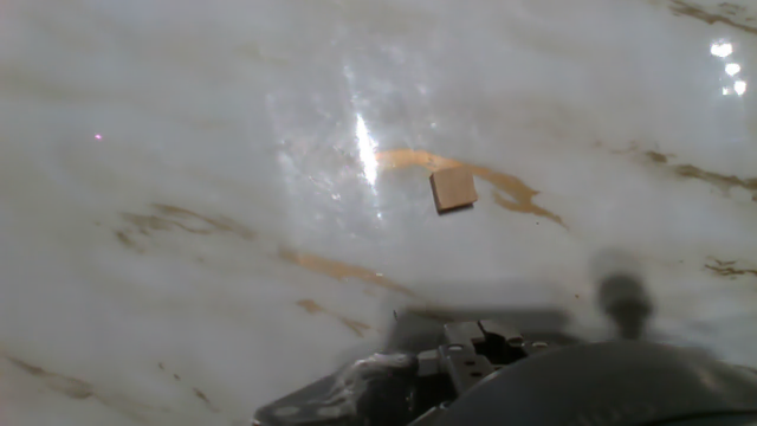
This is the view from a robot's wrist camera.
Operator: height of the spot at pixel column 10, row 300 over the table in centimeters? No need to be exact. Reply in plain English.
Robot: Relative to the table, the height of the spot at pixel column 10, row 300 is 0 cm.
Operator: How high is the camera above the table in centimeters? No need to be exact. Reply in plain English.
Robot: The lens's height over the table is 29 cm.
